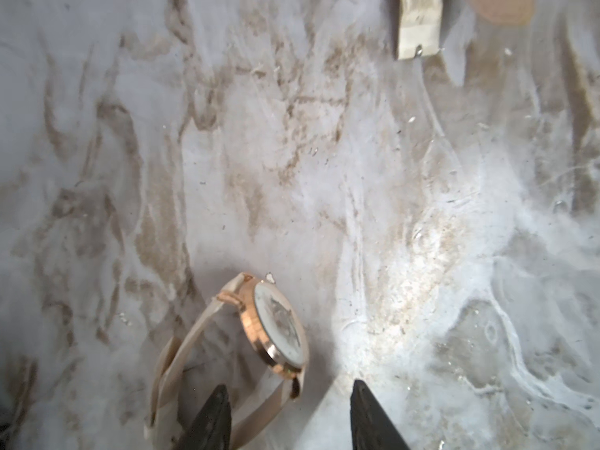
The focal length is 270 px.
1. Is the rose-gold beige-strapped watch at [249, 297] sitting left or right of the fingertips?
left
